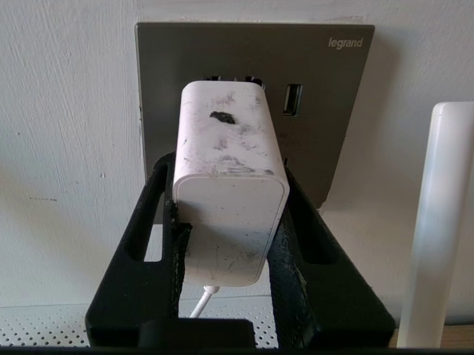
### Do you know how wide the white adapter is, in centimeters? Return JSON.
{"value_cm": 3.0}

### What is the longest measurement of the white adapter, in centimeters? Return JSON.
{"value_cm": 7.3}

### Can you tell how far the white adapter is from the camera, in centimeters? Return JSON.
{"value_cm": 8.7}

